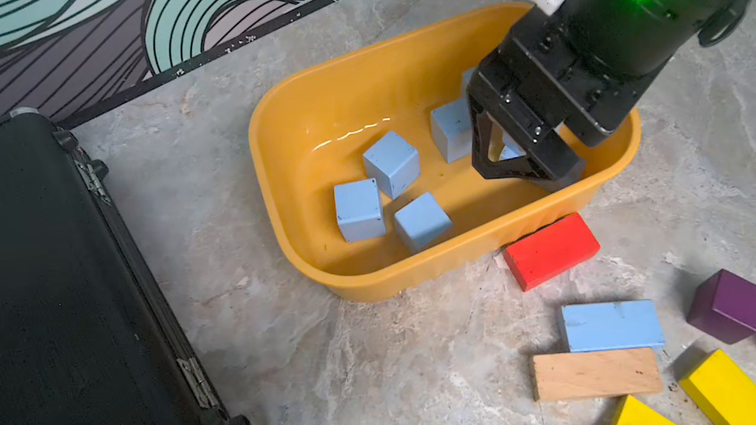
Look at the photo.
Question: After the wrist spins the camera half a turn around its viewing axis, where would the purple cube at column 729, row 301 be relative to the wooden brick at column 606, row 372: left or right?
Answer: Left

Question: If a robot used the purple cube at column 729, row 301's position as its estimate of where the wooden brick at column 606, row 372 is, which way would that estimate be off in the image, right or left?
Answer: Right

